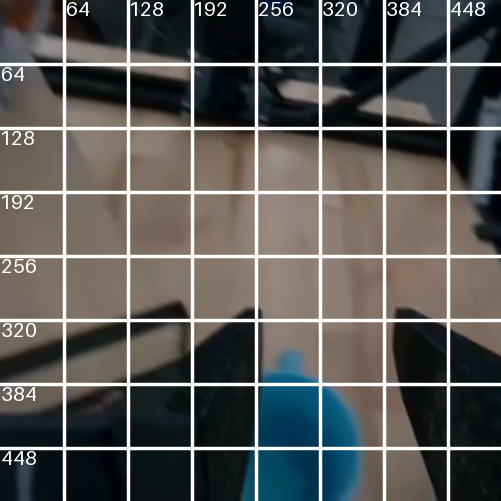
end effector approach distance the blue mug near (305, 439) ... 0.148 m
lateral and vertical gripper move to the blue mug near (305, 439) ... 0.003 m to the left, 0.167 m down
